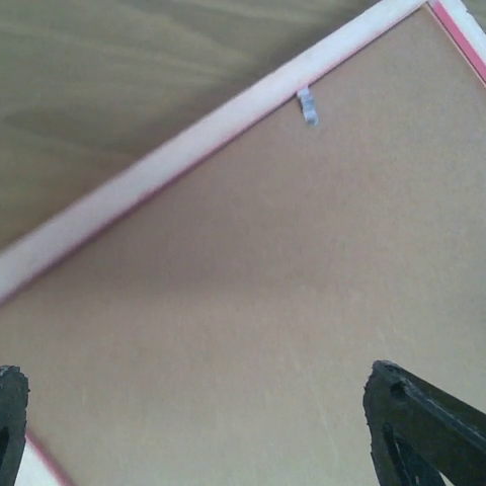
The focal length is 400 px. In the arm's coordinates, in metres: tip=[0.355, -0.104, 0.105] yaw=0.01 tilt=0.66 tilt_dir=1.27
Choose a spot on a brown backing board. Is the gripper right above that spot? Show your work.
Brown backing board: at (199, 348)
Going straight down, the gripper lands at: (150, 355)
Gap right in the image ≈ 0.024 m
Gap up in the image ≈ 0.003 m
Image right, in the arm's axes = (cos(yaw), sin(yaw)) = (cos(0.01), sin(0.01)) = (1.000, 0.010)
Image up, in the arm's axes = (-sin(yaw), cos(yaw)) = (-0.010, 1.000)
Move = gap right × image right + gap up × image up = 0.024 × (1.000, 0.010) + 0.003 × (-0.010, 1.000) = (0.024, 0.003) m
Target = tip + move = (0.355, -0.104) + (0.024, 0.003) = (0.379, -0.101) m
Distance to move = √(0.024² + 0.003²) = 0.024 m
Lined up (within 0.02 m)? 0.024 ≥ 0.02, so no
